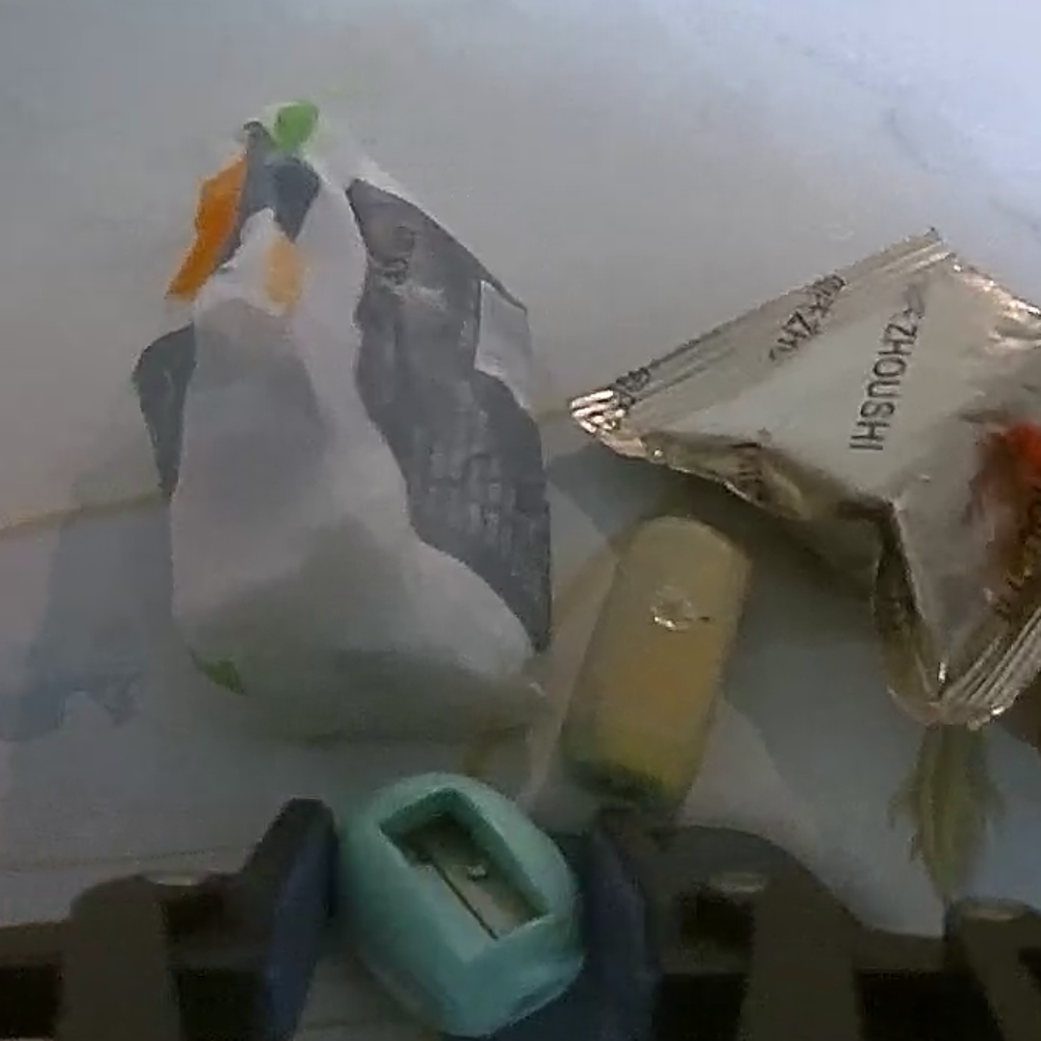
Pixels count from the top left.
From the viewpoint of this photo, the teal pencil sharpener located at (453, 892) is 13.5 cm away.
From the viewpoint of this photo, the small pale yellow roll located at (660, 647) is 17.9 cm away.
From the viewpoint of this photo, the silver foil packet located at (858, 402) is 19.5 cm away.
